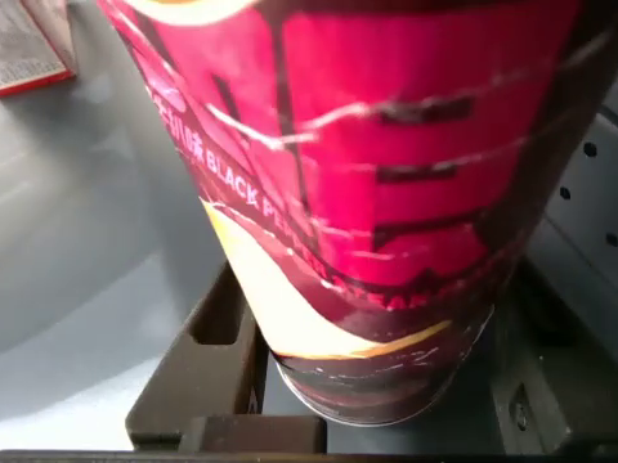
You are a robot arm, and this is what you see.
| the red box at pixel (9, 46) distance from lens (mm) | 266 |
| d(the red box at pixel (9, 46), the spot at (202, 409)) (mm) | 289 |
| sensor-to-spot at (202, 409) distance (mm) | 74 |
